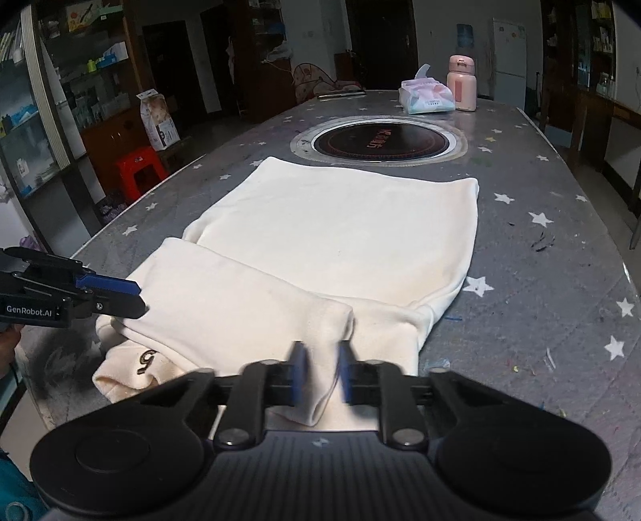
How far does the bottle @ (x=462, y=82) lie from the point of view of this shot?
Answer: 55.5 centimeters from the camera.
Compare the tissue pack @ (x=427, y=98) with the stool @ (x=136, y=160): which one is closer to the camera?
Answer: The tissue pack is closer to the camera.
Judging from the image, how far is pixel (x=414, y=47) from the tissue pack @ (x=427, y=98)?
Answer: Around 430.2 centimeters, point to point.
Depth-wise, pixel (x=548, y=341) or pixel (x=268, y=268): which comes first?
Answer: It looks like pixel (x=548, y=341) is nearer.
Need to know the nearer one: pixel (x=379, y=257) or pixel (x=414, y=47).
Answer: Pixel (x=379, y=257) is in front.
